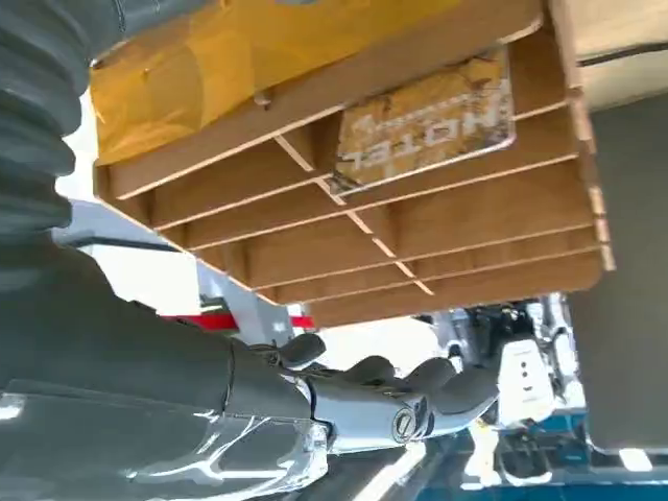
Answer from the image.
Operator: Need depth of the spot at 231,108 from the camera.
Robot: approx. 17.9 cm
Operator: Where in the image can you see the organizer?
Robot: 394,219
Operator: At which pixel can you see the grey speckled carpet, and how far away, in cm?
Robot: not in the image
